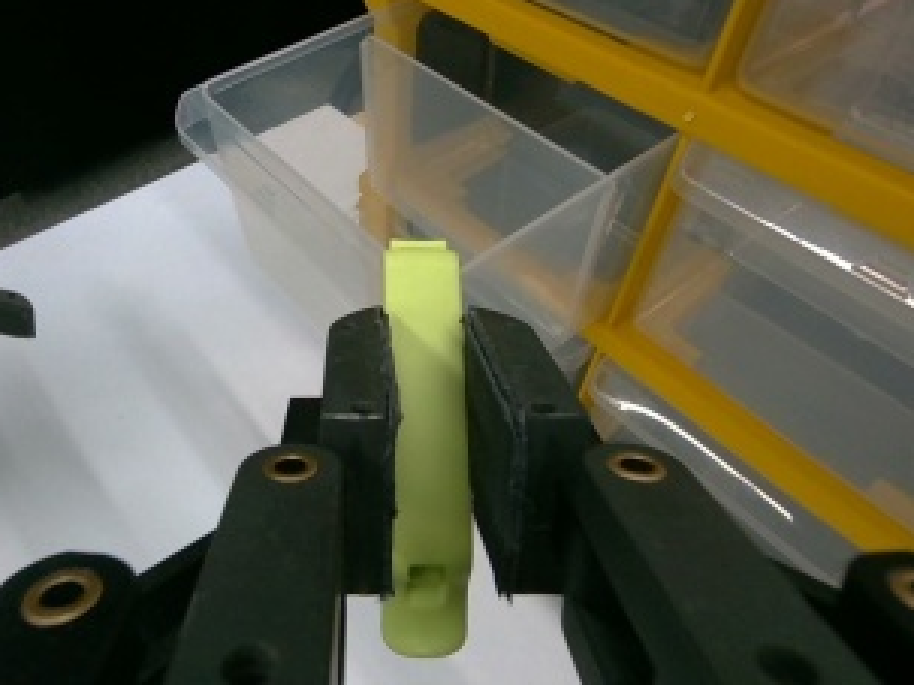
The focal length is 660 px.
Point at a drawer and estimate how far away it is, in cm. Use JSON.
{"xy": [369, 149], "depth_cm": 28.1}
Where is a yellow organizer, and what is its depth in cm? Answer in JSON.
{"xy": [879, 197], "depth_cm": 15.1}
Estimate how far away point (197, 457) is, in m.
0.349
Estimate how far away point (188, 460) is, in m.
0.348
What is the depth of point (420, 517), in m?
0.085
